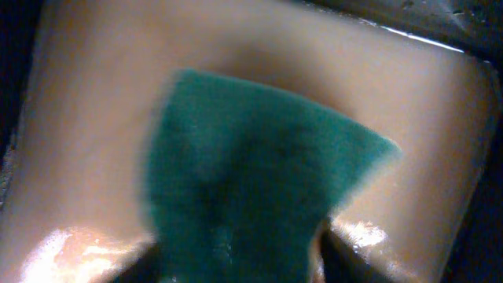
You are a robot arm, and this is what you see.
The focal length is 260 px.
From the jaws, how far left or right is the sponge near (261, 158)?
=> 4 mm to the right.
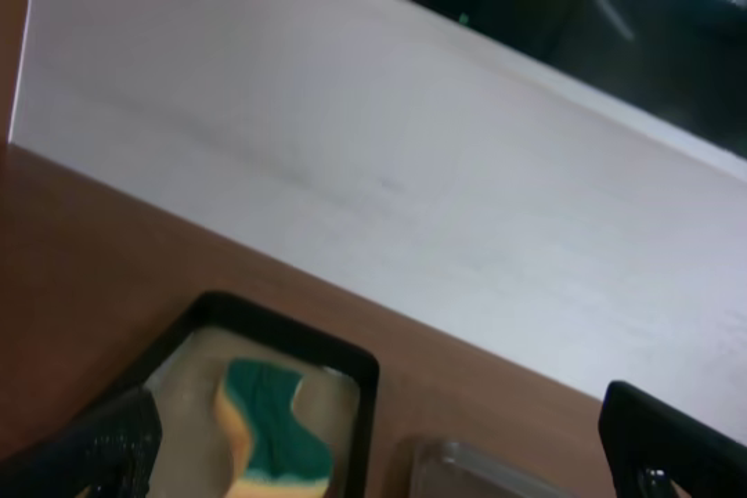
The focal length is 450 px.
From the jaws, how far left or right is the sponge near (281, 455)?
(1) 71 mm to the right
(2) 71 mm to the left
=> 2
